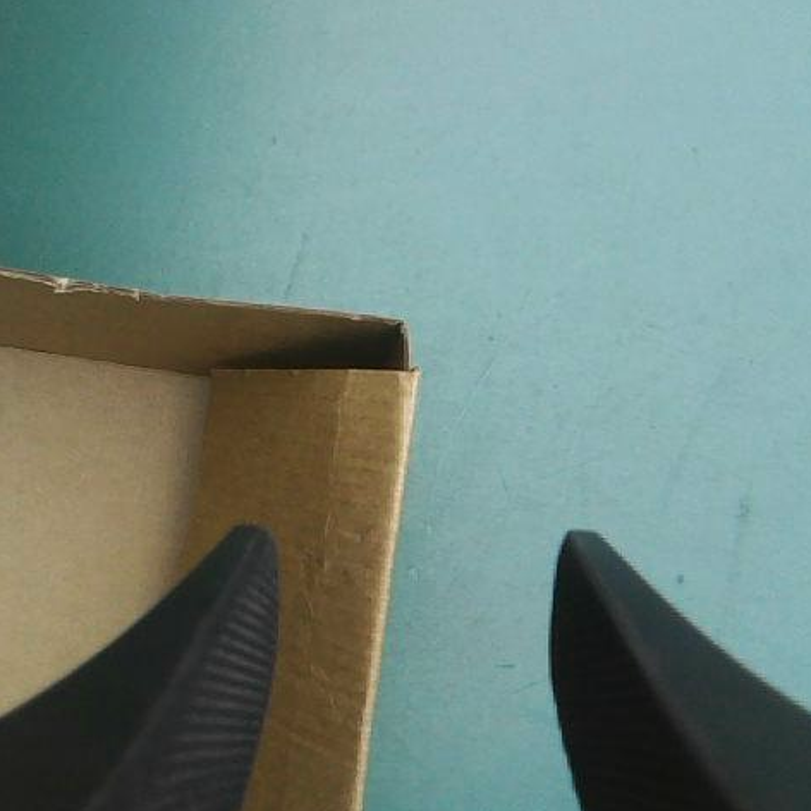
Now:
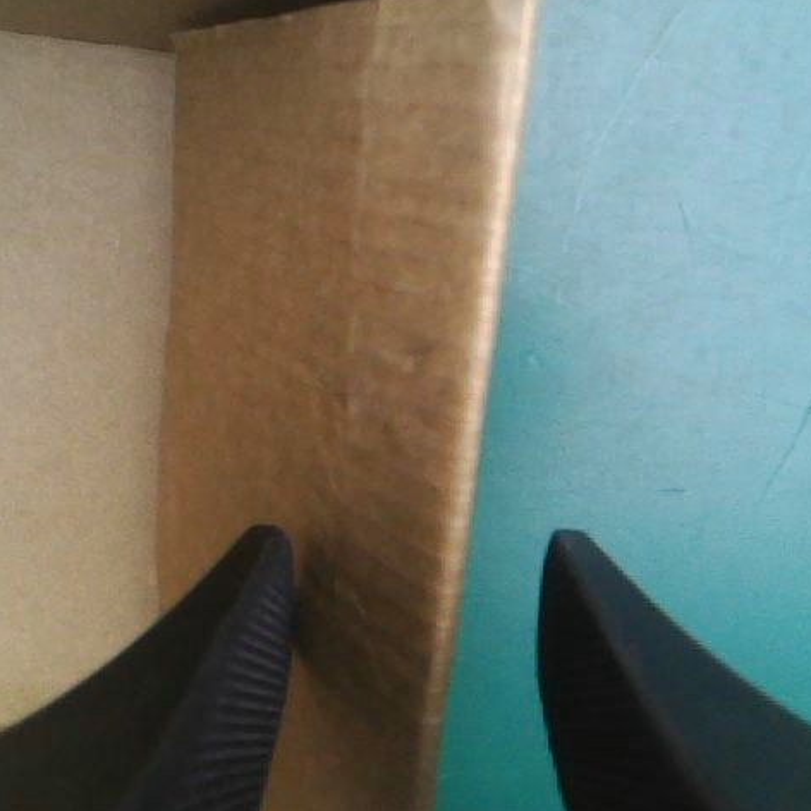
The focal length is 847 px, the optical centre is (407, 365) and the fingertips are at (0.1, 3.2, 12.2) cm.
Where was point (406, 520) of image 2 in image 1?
[354, 619]
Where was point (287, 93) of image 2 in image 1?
[293, 407]
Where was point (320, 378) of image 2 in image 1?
[306, 553]
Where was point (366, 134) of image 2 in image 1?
[339, 429]
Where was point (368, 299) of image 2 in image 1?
[337, 507]
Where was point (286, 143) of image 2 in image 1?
[290, 431]
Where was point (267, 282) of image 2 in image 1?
[272, 505]
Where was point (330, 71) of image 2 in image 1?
[321, 399]
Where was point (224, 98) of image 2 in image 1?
[249, 406]
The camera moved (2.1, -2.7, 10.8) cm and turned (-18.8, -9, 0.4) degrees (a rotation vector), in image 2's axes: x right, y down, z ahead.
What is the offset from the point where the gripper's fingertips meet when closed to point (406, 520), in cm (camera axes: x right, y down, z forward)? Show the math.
Match in image 1: (354, 619)
Lens distortion: small
Corrected for the turn = (354, 619) rotated by (18.8, 9, -0.4) degrees = (489, 333)
Disparity in y = 333 - 520 = -187 px
Pixels from centre = 333 - 365 = -32 px
Depth = (focal length * move down - pixels from centre * move ahead) / disparity = (847 * (-2.7) - (-32) * 10.8) / (-187) = (-2286.9 - (-345.6)) / (-187) = -1941.3 / (-187) = 10.4 cm
Right of the camera = (x - centre x) * depth / focal length = (406 - 407) * 10.4 / 847 = 0.0 cm
Down from the camera = (y - centre y) * depth / focal length = (520 - 365) * 10.4 / 847 = 1.9 cm
Offset = (right, down, depth) - fingertips = (0.0, 1.9, 10.4) - (0.1, 3.2, 12.2) = (-0.1, -1.3, -1.8) cm
Would the fingertips close on that exact spot? no
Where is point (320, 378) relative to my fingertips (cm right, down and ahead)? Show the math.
Match in image 1: (306, 553)
Lens distortion: small
Corrected for the turn = (306, 553) rotated by (18.8, 9, -0.4) degrees = (442, 271)
Disparity in x = 442 - 320 = 122 px
Pixels from centre = 442 - 407 = 35 px
Depth = (focal length * move right - pixels from centre * move ahead) / disparity = (847 * 2.1 - 35 * 10.8) / 122 = (1778.7 - 378) / 122 = 1400.7 / 122 = 11.5 cm
Right of the camera = (x - centre x) * depth / focal length = (320 - 407) * 11.5 / 847 = -1.2 cm
Down from the camera = (y - centre y) * depth / focal length = (378 - 365) * 11.5 / 847 = 0.2 cm
Offset = (right, down, depth) - fingertips = (-1.2, 0.2, 11.5) - (0.1, 3.2, 12.2) = (-1.3, -3.0, -0.7) cm
Would the fingertips close on that exact spot? no
